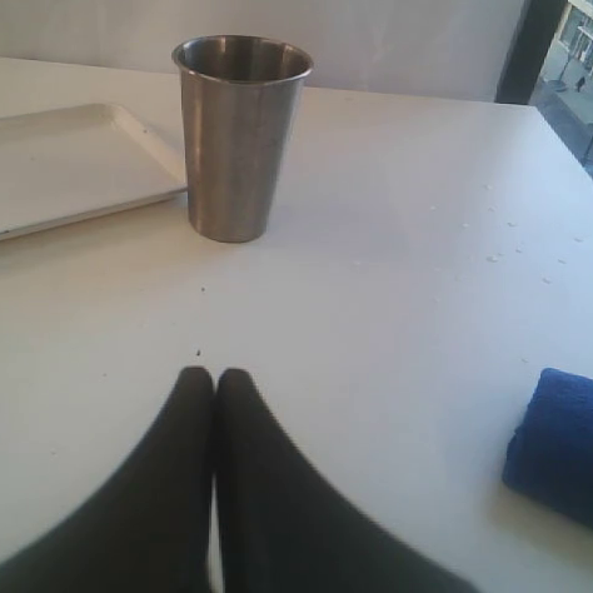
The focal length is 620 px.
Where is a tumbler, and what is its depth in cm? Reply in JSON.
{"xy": [240, 136], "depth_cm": 38.4}
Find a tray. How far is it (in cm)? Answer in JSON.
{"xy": [8, 173], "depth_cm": 52.4}
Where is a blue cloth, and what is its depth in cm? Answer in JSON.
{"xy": [559, 448], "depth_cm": 27.0}
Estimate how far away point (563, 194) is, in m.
0.54
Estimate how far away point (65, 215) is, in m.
0.45
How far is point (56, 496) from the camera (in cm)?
28.4
